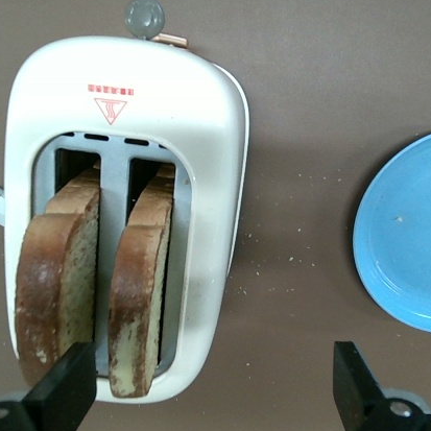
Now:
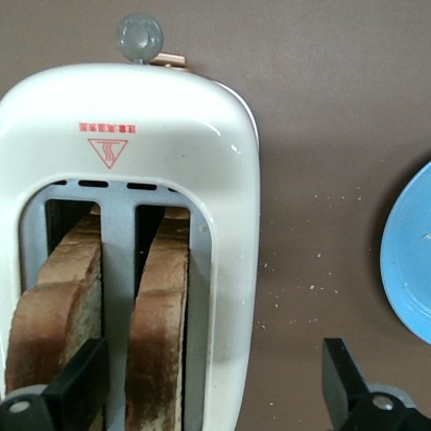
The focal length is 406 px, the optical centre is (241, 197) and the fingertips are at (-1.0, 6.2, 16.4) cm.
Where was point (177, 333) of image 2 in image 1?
[154, 257]
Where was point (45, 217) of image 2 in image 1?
[54, 164]
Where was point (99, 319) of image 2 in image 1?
[94, 254]
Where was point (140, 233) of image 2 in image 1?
[133, 183]
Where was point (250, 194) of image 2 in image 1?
[229, 155]
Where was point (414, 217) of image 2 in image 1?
[388, 200]
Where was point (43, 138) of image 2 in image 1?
[57, 95]
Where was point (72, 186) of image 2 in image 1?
[79, 138]
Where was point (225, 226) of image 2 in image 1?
[205, 180]
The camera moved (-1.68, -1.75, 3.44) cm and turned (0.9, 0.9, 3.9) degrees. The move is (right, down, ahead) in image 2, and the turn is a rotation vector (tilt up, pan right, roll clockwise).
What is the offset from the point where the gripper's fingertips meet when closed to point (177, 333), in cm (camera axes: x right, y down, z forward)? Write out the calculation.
In image 1: (154, 257)
Lens distortion: small
With the camera's turn undone = (154, 257) rotated by (-0.9, -0.9, -3.9) degrees = (152, 270)
Shift in y = 270 - 333 = -63 px
Pixels from centre = 270 - 197 = 73 px
Depth = (focal length * move down - pixels from centre * move ahead) / shift = (406 * (-1.75) - 73 * 3.44) / (-63) = (-710.5 - 251.12) / (-63) = -961.62 / (-63) = 15.3 cm
Right of the camera = (x - centre x) * depth / focal length = (177 - 241) * 15.3 / 406 = -2.4 cm
Down from the camera = (y - centre y) * depth / focal length = (333 - 197) * 15.3 / 406 = 5.1 cm
From the fingertips = (right, down, depth) - fingertips = (-2.4, 5.1, 15.3) - (-1.0, 6.2, 16.4) = (-1.4, -1.1, -1.1) cm
Between the fingers? maybe
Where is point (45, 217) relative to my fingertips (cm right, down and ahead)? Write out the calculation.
In image 1: (54, 164)
Lens distortion: small
With the camera's turn undone = (54, 164) rotated by (-0.9, -0.9, -3.9) degrees = (45, 183)
Shift in y = 183 - 217 = -34 px
Pixels from centre = 183 - 197 = -14 px
Depth = (focal length * move down - pixels from centre * move ahead) / shift = (406 * (-1.75) - (-14) * 3.44) / (-34) = (-710.5 - (-48.16)) / (-34) = -662.34 / (-34) = 19.5 cm
Right of the camera = (x - centre x) * depth / focal length = (45 - 241) * 19.5 / 406 = -9.4 cm
Down from the camera = (y - centre y) * depth / focal length = (217 - 197) * 19.5 / 406 = 1.0 cm
From the fingertips = (right, down, depth) - fingertips = (-9.4, 1.0, 19.5) - (-1.0, 6.2, 16.4) = (-8.4, -5.2, 3.1) cm
Between the fingers? no
